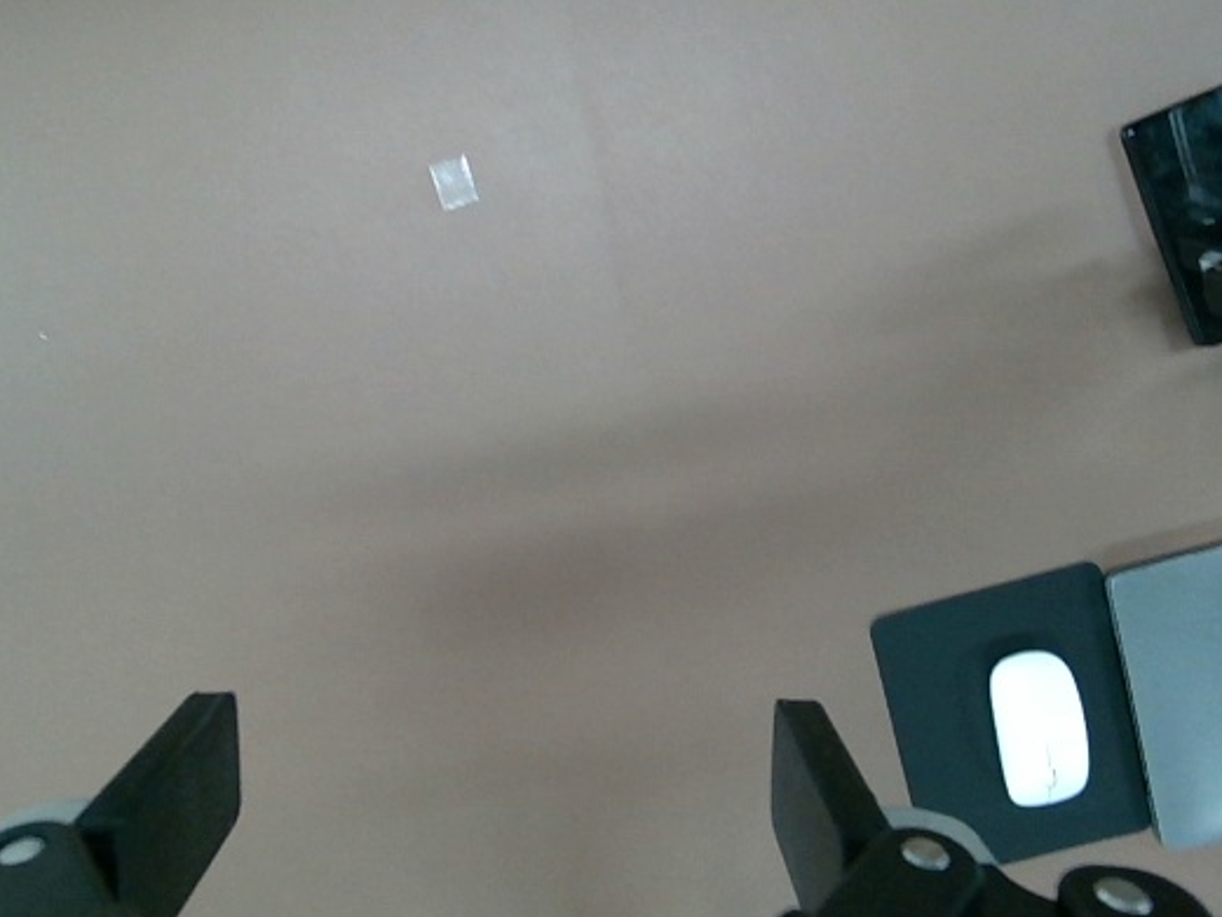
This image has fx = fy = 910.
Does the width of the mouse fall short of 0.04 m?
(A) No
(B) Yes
(A)
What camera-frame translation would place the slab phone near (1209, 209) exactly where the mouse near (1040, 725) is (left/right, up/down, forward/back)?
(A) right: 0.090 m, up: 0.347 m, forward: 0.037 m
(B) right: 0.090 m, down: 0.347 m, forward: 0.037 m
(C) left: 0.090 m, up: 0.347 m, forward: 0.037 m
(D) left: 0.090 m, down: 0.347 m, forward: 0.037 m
(D)
